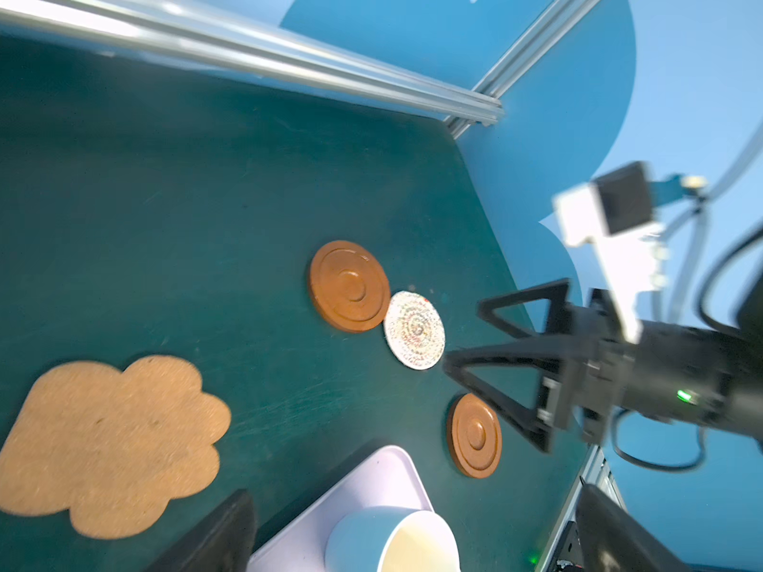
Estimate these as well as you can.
[request] In this picture, the tan woven coaster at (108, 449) is left of the gripper or right?
[reply] Left, no doubt.
[request] How far away does the tan woven coaster sit from the point where this was shot?
[reply] It's about 21.9 cm away.
[request] wrist view, how much up or down to line the jaws with the light blue cup?
[reply] About 15.6 cm down.
[request] The light blue cup: how far in front of the fingers, along the direction the hand points?
[reply] Close to 8.1 cm.
[request] Where is the light blue cup left-right relative to the gripper fingers, and how far?
[reply] 2.0 cm left to line up with the light blue cup.
